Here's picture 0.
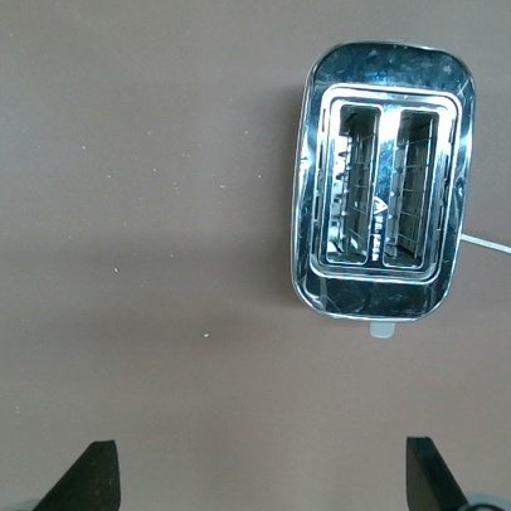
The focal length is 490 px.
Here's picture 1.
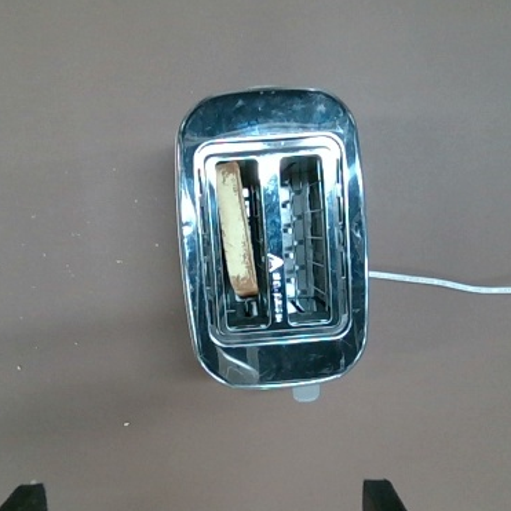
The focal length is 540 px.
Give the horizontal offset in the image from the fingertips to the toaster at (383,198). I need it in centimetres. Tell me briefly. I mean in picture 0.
Maybe 9.1 cm right.
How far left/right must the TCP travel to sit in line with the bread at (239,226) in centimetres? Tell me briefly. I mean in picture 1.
1.1 cm right to line up with the bread at (239,226).
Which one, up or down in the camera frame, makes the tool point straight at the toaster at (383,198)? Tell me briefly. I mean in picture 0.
Up, in the image.
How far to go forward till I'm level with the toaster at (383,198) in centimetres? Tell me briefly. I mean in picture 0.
Approximately 27.9 cm.
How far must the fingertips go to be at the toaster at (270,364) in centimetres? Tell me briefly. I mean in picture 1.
About 28.5 cm straight-line.
